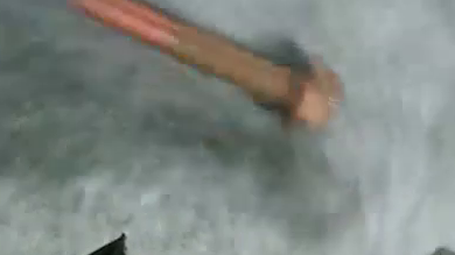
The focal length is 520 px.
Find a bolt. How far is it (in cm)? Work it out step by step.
Position in the image: (202, 50)
Endpoints: (88, 15), (340, 103)
Size in the image = sqrt((340 - 88)^2 + (103 - 15)^2) = 267 px
Actual size: about 7.5 cm
Distance = focal length * actual size / size in the image = 520 * 7.5 / 267 = 14.6 cm
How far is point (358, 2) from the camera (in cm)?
14.6
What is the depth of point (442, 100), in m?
0.149
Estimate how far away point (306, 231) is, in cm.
15.3
